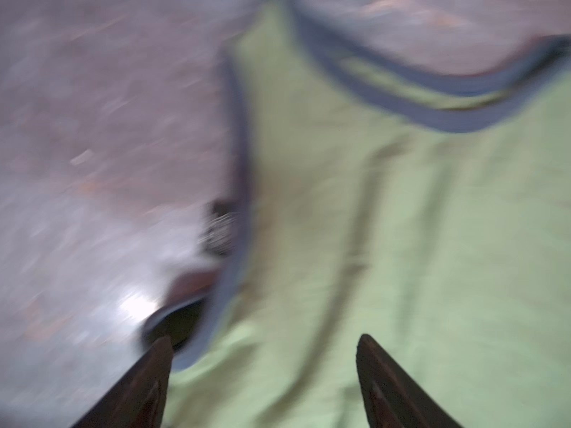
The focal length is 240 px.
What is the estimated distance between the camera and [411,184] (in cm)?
21.8

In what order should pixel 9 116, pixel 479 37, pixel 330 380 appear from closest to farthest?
pixel 9 116 < pixel 330 380 < pixel 479 37

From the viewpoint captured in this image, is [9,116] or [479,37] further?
[479,37]

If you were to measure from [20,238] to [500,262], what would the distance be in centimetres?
39.5

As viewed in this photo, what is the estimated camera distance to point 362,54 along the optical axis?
206mm

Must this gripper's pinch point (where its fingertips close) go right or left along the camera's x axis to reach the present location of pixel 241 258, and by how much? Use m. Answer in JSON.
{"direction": "left", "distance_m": 0.026}

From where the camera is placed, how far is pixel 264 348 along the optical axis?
19.4 cm

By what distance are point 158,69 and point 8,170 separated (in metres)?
0.122

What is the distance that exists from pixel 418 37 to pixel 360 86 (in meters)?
0.070

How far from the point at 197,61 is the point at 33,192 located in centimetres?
14.5

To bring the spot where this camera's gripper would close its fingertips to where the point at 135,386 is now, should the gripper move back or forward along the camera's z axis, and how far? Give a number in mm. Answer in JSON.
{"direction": "back", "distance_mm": 28}

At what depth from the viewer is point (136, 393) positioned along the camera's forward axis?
0.066 m

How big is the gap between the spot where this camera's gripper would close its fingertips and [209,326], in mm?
106

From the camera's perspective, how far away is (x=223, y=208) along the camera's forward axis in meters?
0.183

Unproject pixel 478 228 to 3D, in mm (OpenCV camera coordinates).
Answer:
(174, 13, 236)

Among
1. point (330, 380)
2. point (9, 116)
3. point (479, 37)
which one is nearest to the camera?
point (9, 116)

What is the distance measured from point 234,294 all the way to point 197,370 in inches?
2.45

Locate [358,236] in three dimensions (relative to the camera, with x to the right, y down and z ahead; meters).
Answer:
(0.060, 0.017, 0.208)

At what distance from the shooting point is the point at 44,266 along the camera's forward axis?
0.507 feet

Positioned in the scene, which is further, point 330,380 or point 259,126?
point 330,380

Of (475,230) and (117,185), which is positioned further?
(475,230)

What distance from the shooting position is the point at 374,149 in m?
0.210

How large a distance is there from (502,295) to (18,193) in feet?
1.335

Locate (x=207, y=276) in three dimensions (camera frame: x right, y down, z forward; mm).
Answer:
(-61, 46, 181)

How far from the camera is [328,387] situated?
20.8 cm

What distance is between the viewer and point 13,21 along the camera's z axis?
0.481ft

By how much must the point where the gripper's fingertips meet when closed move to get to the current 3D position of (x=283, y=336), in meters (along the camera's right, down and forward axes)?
(0.007, 0.043, 0.103)
